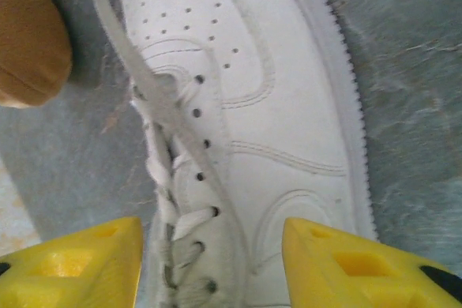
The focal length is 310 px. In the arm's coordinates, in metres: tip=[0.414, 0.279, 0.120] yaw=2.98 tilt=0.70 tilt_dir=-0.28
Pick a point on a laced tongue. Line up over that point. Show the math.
Laced tongue: at (181, 205)
Where the gripper would land: (279, 175)
Error right in the image ≈ -0.027 m
Error up in the image ≈ -0.010 m
Image right, in the arm's axes = (cos(yaw), sin(yaw)) = (cos(2.98), sin(2.98)) = (-0.987, 0.161)
Image up, in the arm's axes = (-sin(yaw), cos(yaw)) = (-0.161, -0.987)
Move = error right * image right + error up * image up = -0.027 * (-0.987, 0.161) + (-0.010) * (-0.161, -0.987) = (0.028, 0.006) m
New position = tip + move = (0.414, 0.279) + (0.028, 0.006) = (0.442, 0.285) m
Distance to move = sqrt(0.028^2 + 0.006^2) = 0.029 m
Lined up before moving (within 0.02 m)? 0.029 >= 0.02, so no
